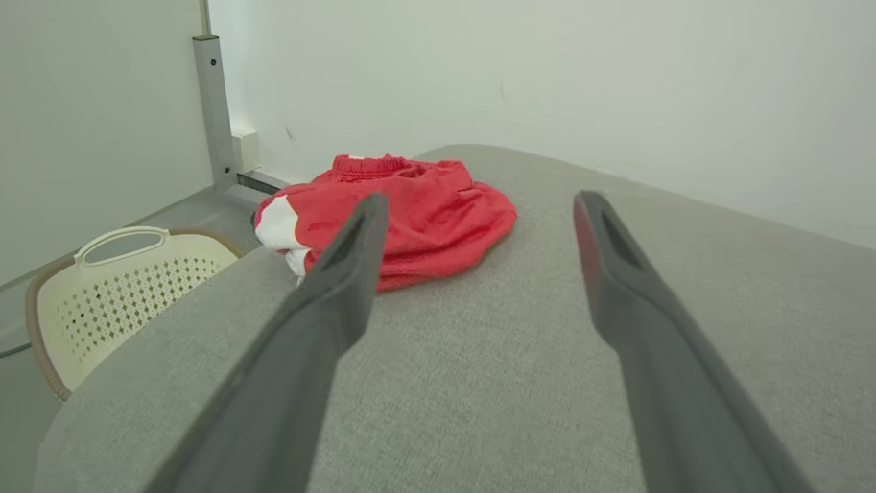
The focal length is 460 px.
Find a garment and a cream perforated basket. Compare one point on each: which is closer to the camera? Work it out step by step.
Garment: pixel (450, 213), depth: about 36.5 cm
Cream perforated basket: pixel (96, 299), depth: about 67.8 cm
Compare the depths: 36.5 < 67.8
Closer: garment
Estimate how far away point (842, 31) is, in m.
0.53
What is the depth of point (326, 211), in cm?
31.5
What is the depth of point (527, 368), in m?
0.28
